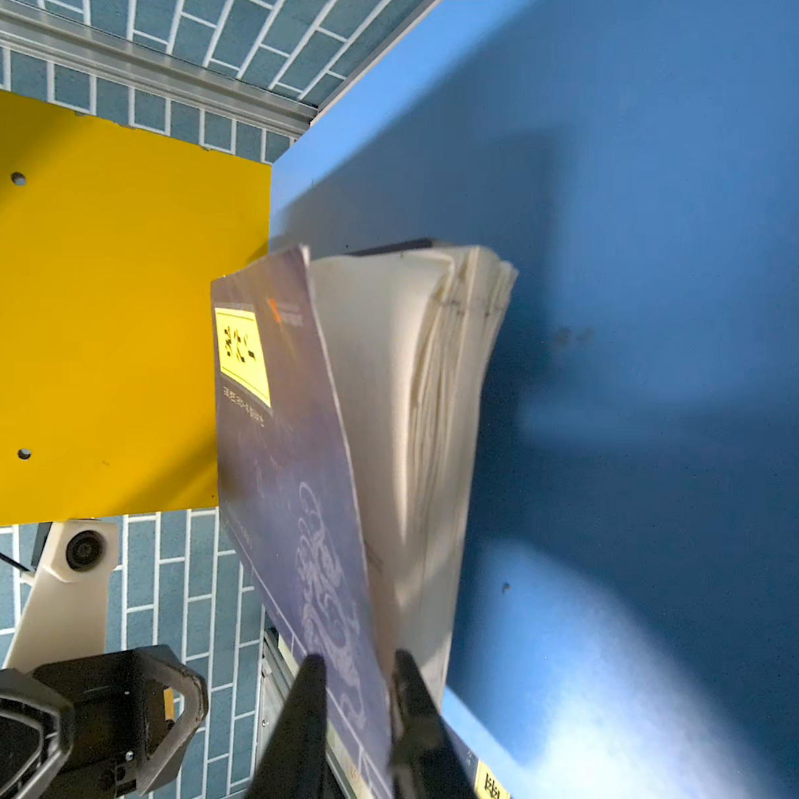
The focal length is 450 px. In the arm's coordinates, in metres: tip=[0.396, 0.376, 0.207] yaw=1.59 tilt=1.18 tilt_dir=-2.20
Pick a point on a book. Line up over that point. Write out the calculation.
Book: at (319, 373)
Where the gripper would land: (371, 669)
Error right in the image ≈ -0.001 m
Error up in the image ≈ 0.060 m
Image right, in the arm's axes = (cos(yaw), sin(yaw)) = (cos(1.59), sin(1.59)) = (-0.019, 1.000)
Image up, in the arm's axes = (-sin(yaw), cos(yaw)) = (-1.000, -0.019)
Move = error right * image right + error up * image up = -0.001 * (-0.019, 1.000) + 0.060 * (-1.000, -0.019) = (-0.060, -0.002) m
New position = tip + move = (0.396, 0.376) + (-0.060, -0.002) = (0.336, 0.374) m
Length of the move = sqrt((-0.060)^2 + (-0.002)^2) = 0.060 m
Lined up to begin with (within 0.02 m)? 0.060 >= 0.02, so no
